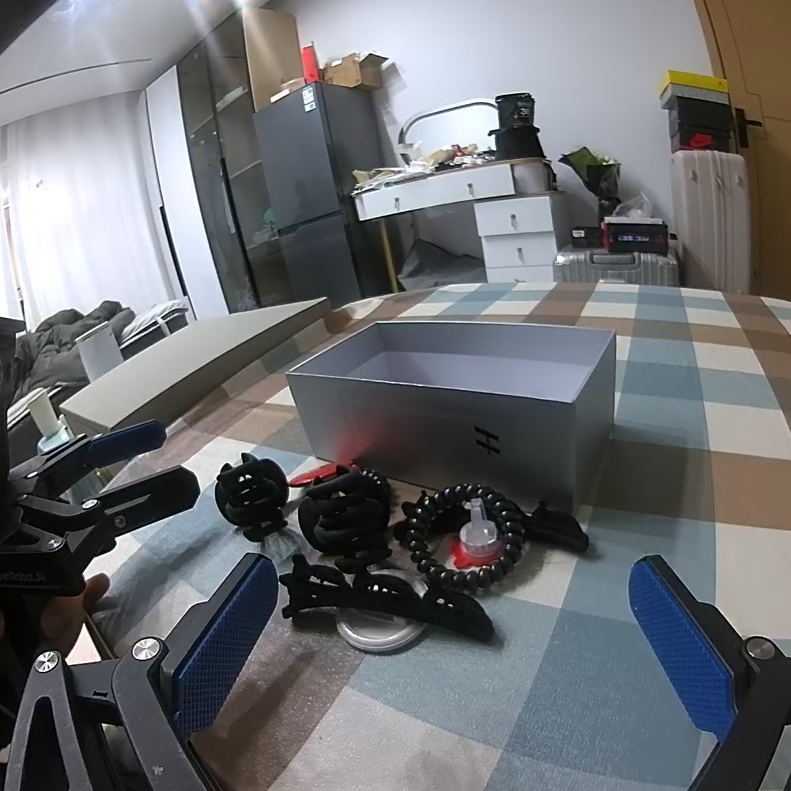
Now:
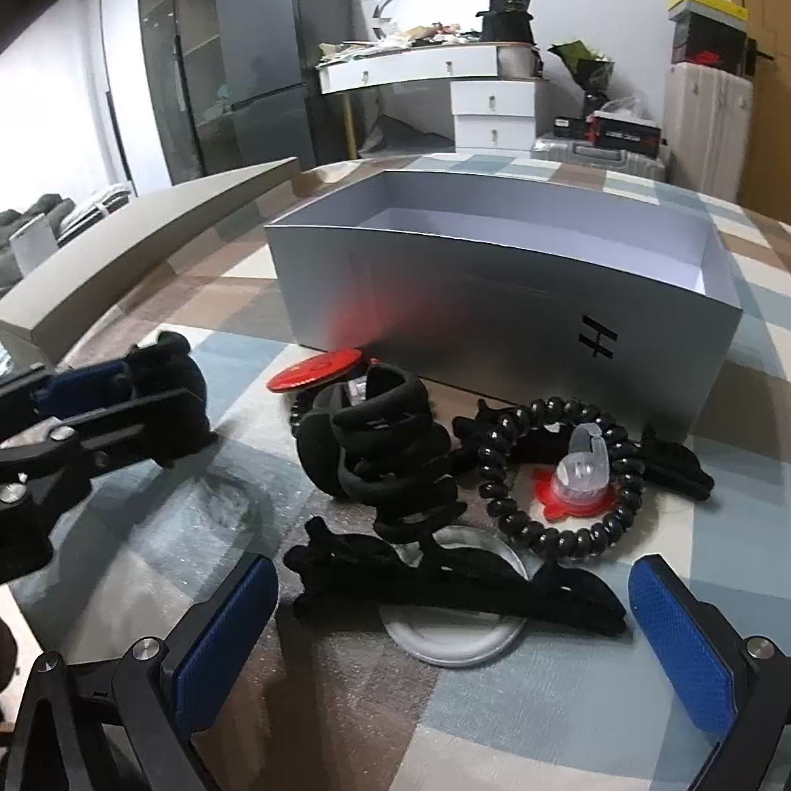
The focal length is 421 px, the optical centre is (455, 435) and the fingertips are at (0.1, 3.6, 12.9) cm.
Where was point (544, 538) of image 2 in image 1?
[444, 575]
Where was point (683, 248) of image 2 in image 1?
[586, 360]
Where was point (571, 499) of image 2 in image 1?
[470, 552]
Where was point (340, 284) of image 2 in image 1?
[335, 415]
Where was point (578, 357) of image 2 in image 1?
[482, 455]
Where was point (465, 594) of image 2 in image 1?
[379, 599]
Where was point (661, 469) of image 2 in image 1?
[544, 530]
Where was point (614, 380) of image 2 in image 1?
[510, 469]
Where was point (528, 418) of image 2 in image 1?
[442, 499]
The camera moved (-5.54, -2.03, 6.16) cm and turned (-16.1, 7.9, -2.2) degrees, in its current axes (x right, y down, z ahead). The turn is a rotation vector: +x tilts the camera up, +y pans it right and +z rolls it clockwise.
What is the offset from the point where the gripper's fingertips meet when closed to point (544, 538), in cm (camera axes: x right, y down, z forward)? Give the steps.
In image 1: (444, 575)
Lens distortion: small
Corrected for the turn = (444, 575) rotated by (16.1, -7.9, 2.2) degrees = (384, 451)
Disparity in x = 384 - 544 = -160 px
Pixels from centre = 384 - 455 = -71 px
Depth = (focal length * move right - pixels from centre * move ahead) / disparity = (421 * (-5.54) - (-71) * 6.16) / (-160) = (-2332.34 - (-437.36)) / (-160) = -1894.98 / (-160) = 11.8 cm
Right of the camera ~ 2.6 cm
Down from the camera ~ 3.0 cm
Offset = (right, down, depth) - fingertips = (2.6, 3.0, 11.8) - (0.1, 3.6, 12.9) = (2.5, -0.6, -1.1) cm
Between the fingers? maybe
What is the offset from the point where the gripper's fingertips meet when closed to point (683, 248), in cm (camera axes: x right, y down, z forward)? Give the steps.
In image 1: (586, 360)
Lens distortion: too large to triangulate
Depth ~ 16.9 cm
Right of the camera ~ 11.2 cm
Down from the camera ~ -9.1 cm
Offset = (right, down, depth) - fingertips = (11.2, -9.1, 16.9) - (0.1, 3.6, 12.9) = (11.1, -12.7, 4.0) cm
Between the fingers? no
